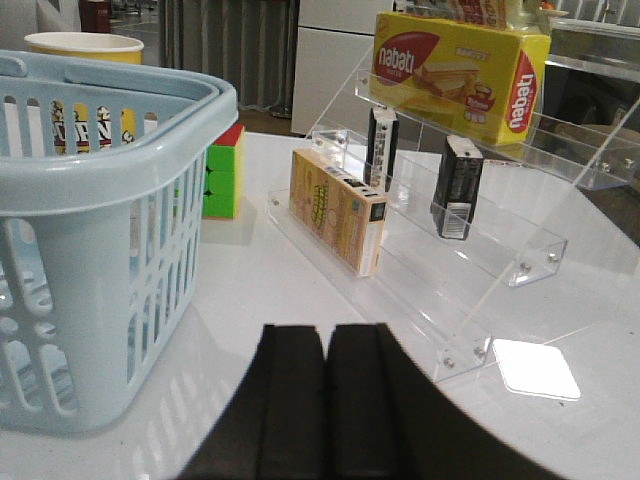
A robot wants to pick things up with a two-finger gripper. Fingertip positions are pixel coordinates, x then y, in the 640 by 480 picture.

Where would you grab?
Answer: [[435, 347], [479, 387]]

